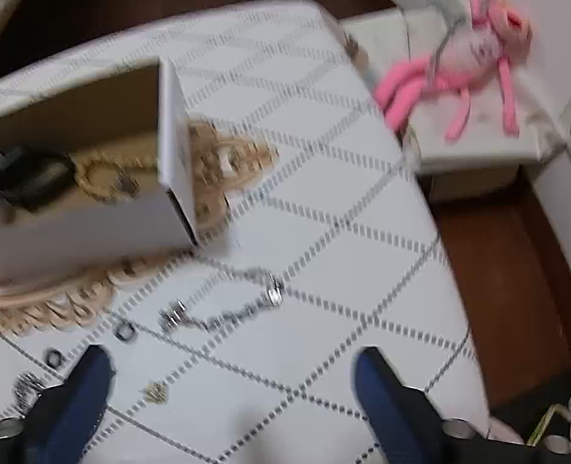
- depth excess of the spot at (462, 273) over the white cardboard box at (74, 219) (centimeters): 51.8
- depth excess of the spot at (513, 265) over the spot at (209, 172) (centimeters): 43.5
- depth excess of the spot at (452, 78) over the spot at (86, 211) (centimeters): 47.7
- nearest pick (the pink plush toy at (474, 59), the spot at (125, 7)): pink plush toy at (474, 59)
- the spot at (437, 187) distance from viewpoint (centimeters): 66.1
